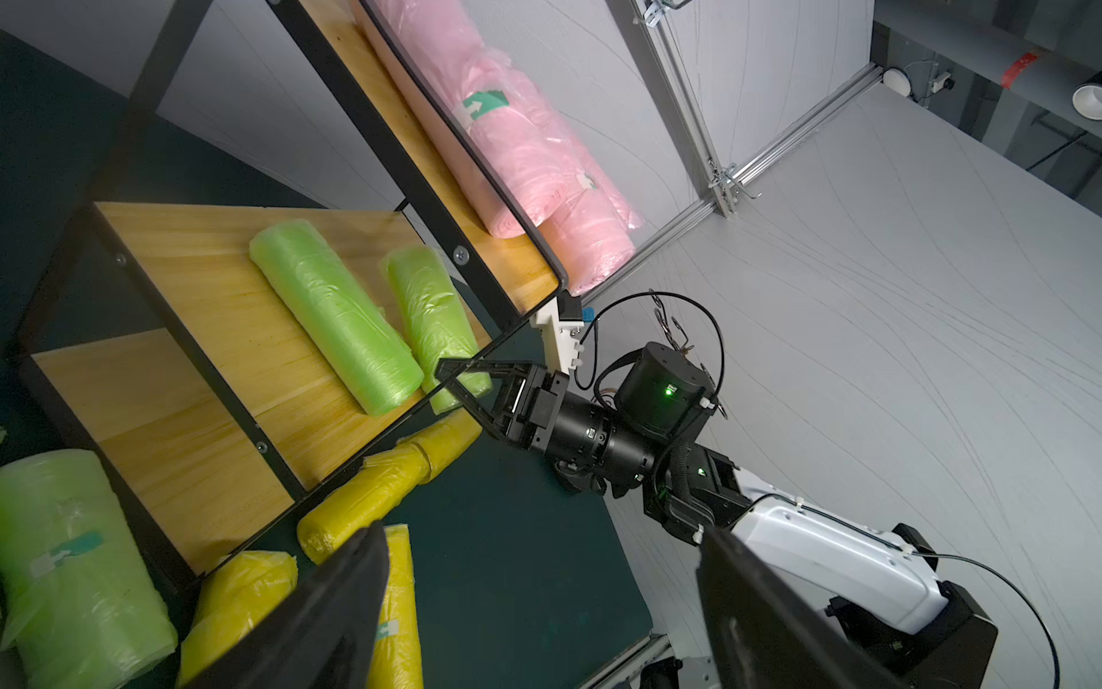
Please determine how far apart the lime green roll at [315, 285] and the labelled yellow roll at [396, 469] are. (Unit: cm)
24.2 cm

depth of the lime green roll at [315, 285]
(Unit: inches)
10.4 in

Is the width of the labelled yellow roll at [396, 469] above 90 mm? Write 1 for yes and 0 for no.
0

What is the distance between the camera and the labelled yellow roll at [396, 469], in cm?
43.2 cm

